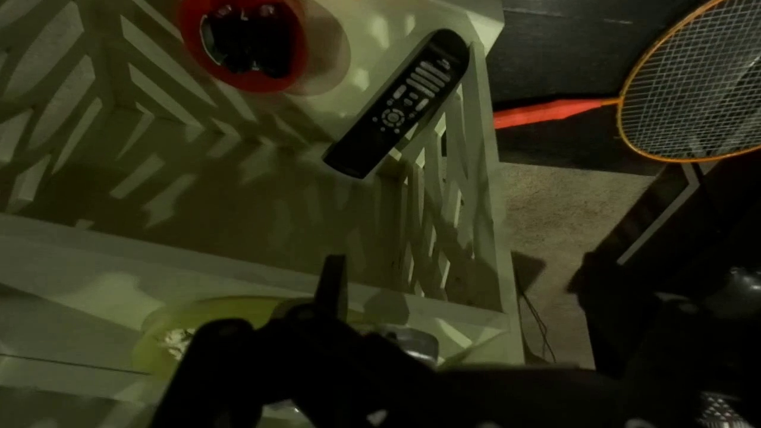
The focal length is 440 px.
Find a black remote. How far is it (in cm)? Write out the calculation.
Pixel: (398, 107)
Edge pixels: (384, 91), (418, 122)
Size in the image = √((418 - 384)² + (122 - 91)²) = 46 px
Physical size ≈ 5.3 cm
Distance = focal length × physical size / size in the image = 440 × 5.3 / 46 = 50.7 cm
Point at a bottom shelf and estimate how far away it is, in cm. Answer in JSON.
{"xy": [381, 59], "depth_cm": 47.0}
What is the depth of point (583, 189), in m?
1.352
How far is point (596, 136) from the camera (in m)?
0.647
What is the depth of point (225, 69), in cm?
43.5
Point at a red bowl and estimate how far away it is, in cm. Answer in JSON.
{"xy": [238, 78], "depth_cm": 44.4}
